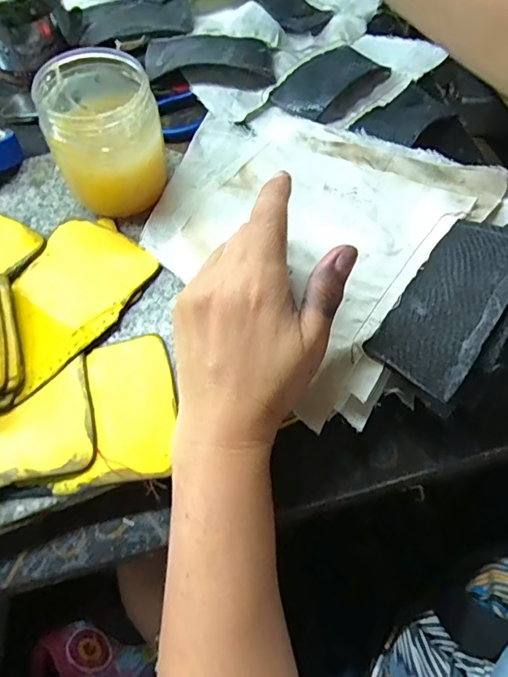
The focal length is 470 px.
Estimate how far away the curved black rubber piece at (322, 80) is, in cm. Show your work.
Opposite edges: (269, 99), (390, 69)
Actual span: about 11.5 cm
Span in the image = sqrt((390 - 269)^2 + (99 - 69)^2) = 125 px
Depth = focal length * actual span / span in the image = 470 * 11.5 / 125 = 43.2 cm
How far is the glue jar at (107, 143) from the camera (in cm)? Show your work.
Opposite edges: (76, 49), (132, 216)
Actual span: about 12.2 cm
Span in the image = sqrt((132 - 76)^2 + (216 - 49)^2) = 176 px
Depth = focal length * actual span / span in the image = 470 * 12.2 / 176 = 32.6 cm
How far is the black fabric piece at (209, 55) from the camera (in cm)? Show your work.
Opposite edges: (144, 59), (272, 60)
Actual span: about 11.9 cm
Span in the image = sqrt((272 - 144)^2 + (60 - 59)^2) = 128 px
Depth = focal length * actual span / span in the image = 470 * 11.9 / 128 = 43.7 cm
